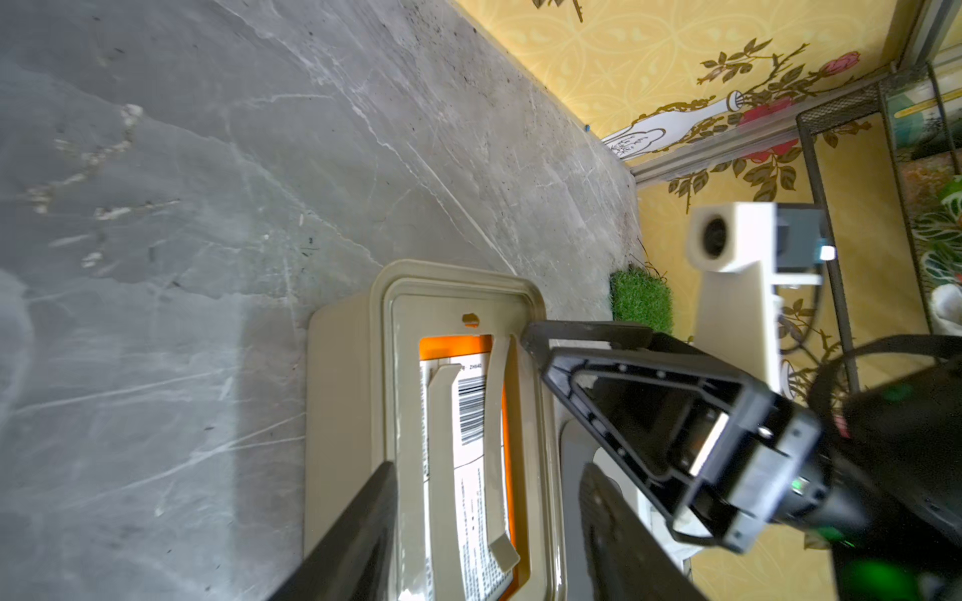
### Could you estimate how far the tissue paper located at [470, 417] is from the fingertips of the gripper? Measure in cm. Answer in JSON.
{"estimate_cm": 8.9}

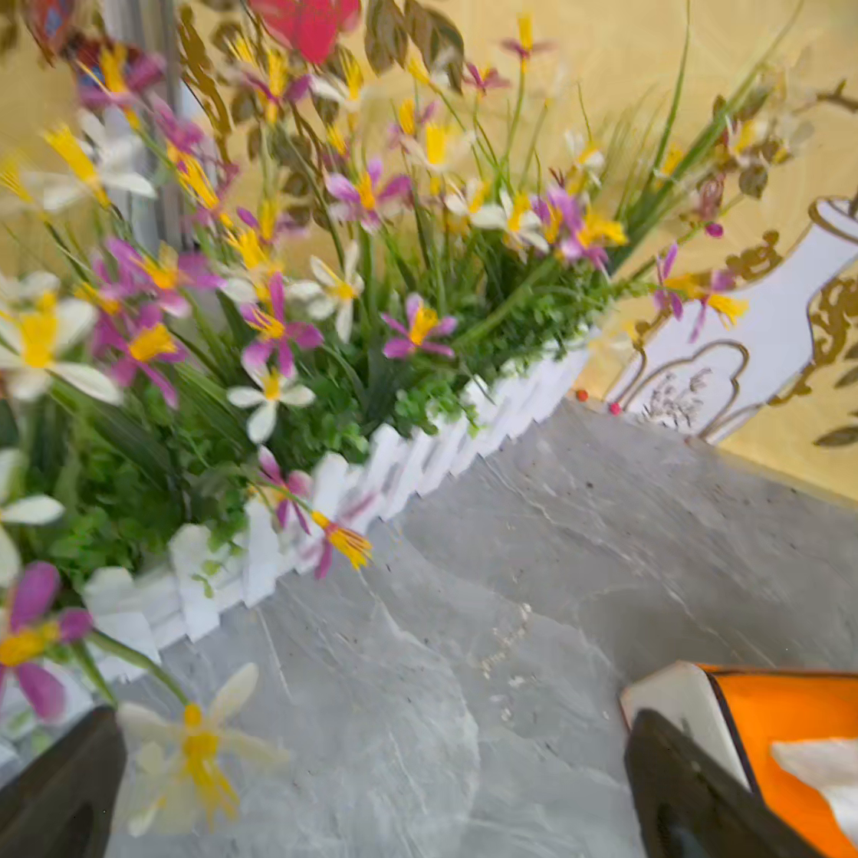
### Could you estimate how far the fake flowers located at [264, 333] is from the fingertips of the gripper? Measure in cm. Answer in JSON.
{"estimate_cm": 14.3}

